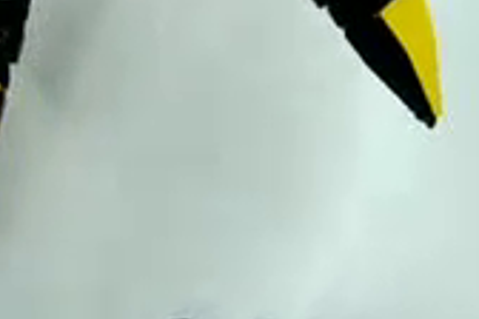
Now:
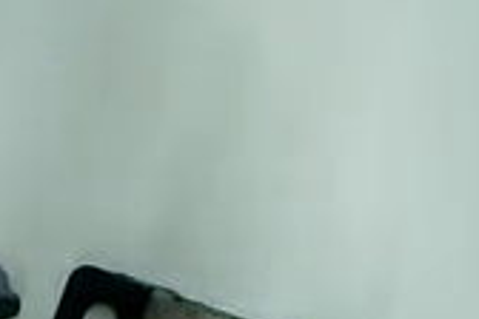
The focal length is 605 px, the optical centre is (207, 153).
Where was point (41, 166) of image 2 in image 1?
[224, 246]
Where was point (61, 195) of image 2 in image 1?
[240, 269]
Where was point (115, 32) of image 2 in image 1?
[281, 147]
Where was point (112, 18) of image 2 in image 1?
[279, 136]
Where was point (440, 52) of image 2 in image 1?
out of view
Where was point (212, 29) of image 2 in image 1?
[353, 153]
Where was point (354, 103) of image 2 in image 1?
[451, 217]
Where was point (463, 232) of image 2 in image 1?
out of view
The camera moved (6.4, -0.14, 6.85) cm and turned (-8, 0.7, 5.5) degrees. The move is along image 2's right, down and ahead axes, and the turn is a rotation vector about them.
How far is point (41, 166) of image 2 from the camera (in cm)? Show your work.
Match in image 1: (224, 246)
Lens distortion: too large to triangulate
Depth by eye ≈ 20.4 cm
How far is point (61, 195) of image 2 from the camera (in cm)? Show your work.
Match in image 1: (240, 269)
Lens distortion: small
Corrected for the turn = (240, 269) rotated by (8, -0.7, -5.5) degrees = (239, 180)
Shift in x = 239 − 61 = 178 px
Pixels from centre = 239 − 207 = 32 px
Depth = (focal length × move right − pixels from centre × move ahead) ÷ shift = (605 × 6.4 − 32 × 6.85) ÷ 178 = (3872 − 219.2) ÷ 178 = 3652.8 ÷ 178 = 20.5 cm
